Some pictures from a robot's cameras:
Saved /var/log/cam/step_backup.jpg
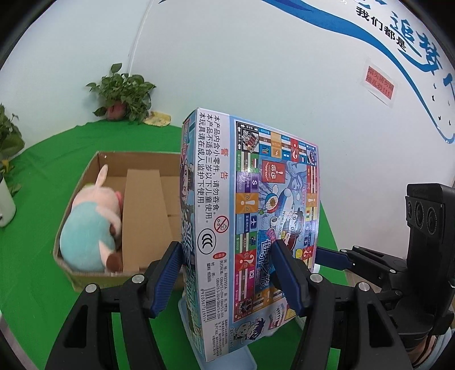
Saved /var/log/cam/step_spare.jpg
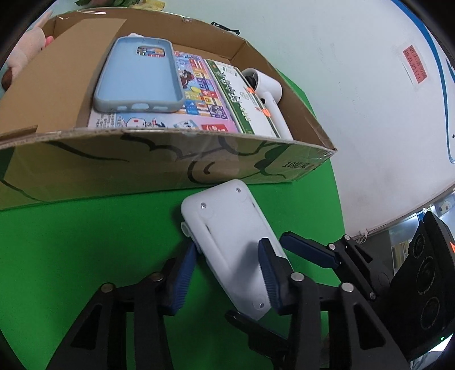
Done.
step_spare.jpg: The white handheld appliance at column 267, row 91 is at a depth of 249 millimetres.
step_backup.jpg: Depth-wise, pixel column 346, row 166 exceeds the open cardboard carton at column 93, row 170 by 611 millimetres.
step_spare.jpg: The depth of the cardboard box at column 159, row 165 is 110 millimetres.
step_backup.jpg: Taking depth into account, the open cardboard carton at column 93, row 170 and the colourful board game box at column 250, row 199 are 490 millimetres apart.
